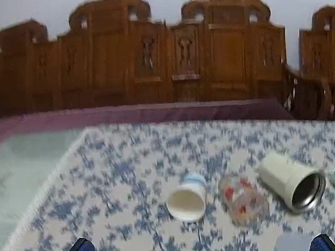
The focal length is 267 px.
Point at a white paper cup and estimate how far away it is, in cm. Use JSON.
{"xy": [187, 198], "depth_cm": 47.4}
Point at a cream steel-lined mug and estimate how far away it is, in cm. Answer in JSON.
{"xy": [292, 182], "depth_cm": 46.8}
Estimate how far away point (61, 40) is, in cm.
138.0
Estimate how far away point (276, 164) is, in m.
0.534
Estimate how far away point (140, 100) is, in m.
1.510
